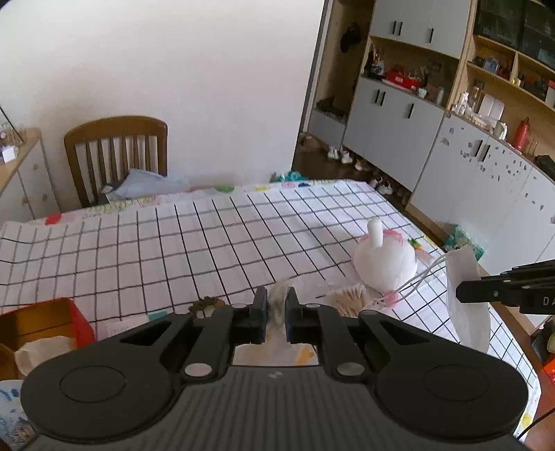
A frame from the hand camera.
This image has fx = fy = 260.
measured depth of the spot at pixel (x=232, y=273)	38.3 centimeters.
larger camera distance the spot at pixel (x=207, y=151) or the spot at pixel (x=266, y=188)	The spot at pixel (x=207, y=151).
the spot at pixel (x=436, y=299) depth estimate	39.3 centimeters.
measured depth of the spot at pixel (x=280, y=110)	121.5 centimeters.
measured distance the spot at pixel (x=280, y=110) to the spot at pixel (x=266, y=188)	81.9 centimeters.
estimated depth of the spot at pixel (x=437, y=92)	162.0 centimeters.
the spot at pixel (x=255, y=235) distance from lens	45.6 centimeters.
